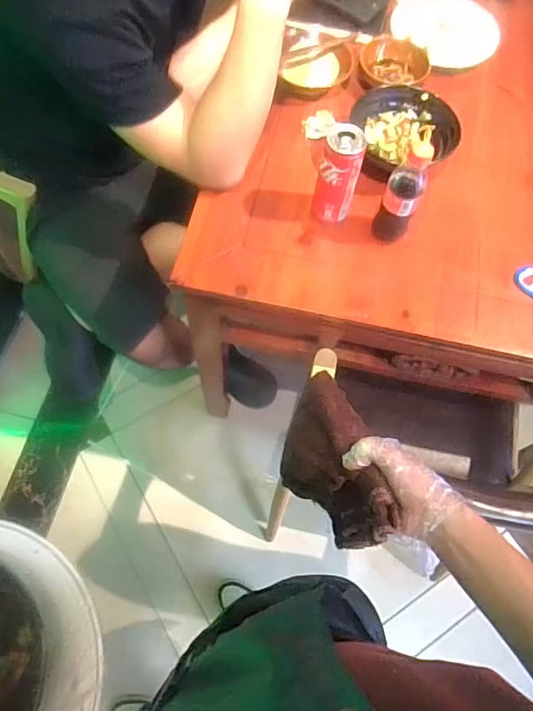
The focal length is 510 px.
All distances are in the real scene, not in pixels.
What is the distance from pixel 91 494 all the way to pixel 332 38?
1170mm

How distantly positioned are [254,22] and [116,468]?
109.3cm

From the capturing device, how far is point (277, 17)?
605mm

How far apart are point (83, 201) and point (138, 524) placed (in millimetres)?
788

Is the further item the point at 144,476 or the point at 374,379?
the point at 144,476

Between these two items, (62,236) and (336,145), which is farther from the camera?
(62,236)

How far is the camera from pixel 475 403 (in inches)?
40.16

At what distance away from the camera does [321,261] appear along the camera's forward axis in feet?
2.47

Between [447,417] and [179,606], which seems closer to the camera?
[447,417]

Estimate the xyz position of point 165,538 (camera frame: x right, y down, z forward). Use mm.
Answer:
(-253, 458, 1270)

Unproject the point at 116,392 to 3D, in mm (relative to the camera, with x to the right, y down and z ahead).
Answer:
(-418, 103, 1408)

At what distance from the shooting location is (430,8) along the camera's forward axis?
0.94 meters

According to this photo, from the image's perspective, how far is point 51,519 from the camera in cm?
131.4

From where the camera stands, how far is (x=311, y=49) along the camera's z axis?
2.870 ft

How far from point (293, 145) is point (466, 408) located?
606mm

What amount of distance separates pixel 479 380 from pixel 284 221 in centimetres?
41.2

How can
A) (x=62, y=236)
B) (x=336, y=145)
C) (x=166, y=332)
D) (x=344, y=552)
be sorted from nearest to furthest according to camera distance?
(x=336, y=145)
(x=62, y=236)
(x=166, y=332)
(x=344, y=552)

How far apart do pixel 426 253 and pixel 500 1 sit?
61.4cm

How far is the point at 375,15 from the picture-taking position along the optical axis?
37.09 inches

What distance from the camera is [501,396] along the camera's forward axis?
33.22 inches

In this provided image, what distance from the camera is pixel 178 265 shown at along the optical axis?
0.74 m

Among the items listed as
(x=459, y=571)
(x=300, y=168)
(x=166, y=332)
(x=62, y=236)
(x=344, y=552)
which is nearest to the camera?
(x=459, y=571)

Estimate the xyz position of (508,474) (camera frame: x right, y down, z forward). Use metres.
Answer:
(0.470, 0.231, 0.984)
